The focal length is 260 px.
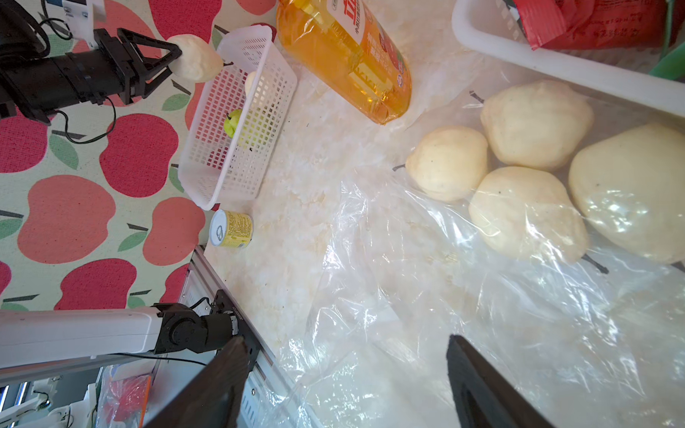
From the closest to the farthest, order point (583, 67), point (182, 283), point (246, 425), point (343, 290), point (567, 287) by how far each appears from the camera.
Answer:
1. point (583, 67)
2. point (567, 287)
3. point (343, 290)
4. point (246, 425)
5. point (182, 283)

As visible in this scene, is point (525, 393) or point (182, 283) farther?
point (182, 283)

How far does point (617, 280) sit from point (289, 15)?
361mm

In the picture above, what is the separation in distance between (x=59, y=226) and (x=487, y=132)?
2.621 ft

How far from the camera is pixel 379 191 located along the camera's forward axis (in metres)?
0.370

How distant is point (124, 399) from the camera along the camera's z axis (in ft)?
2.376

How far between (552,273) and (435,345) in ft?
0.440

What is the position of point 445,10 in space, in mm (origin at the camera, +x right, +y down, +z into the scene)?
(145, -265, 348)

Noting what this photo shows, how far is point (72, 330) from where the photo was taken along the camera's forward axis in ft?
1.104

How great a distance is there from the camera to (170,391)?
68.7 cm

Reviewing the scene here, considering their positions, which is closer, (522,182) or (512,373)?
(522,182)

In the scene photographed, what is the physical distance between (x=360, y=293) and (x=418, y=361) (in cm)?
10.5

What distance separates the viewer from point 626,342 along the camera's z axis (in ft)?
0.650

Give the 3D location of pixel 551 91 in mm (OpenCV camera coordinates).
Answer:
(163, -89, 195)

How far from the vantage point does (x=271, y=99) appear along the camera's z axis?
51.5 cm

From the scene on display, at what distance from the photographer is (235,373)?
92 millimetres

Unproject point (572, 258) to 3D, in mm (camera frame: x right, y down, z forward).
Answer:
(179, 33, 198)

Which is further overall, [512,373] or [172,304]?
[172,304]

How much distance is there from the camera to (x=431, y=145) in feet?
0.836

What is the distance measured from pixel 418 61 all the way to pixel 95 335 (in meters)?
0.571

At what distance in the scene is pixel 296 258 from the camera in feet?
1.520

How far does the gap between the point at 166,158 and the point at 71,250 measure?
269 millimetres

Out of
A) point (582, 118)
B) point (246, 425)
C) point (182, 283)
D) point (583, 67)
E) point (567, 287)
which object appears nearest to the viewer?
point (583, 67)
